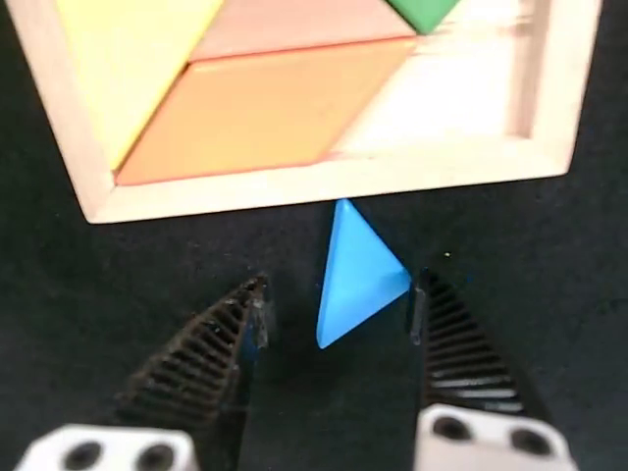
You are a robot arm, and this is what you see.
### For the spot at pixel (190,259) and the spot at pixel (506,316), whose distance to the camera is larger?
spot at pixel (506,316)

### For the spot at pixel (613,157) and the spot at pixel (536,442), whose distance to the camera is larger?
spot at pixel (613,157)

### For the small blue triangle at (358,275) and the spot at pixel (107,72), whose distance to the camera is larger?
small blue triangle at (358,275)

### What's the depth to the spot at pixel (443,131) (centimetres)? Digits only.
11.4

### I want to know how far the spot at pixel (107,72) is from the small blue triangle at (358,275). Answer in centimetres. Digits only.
8.1

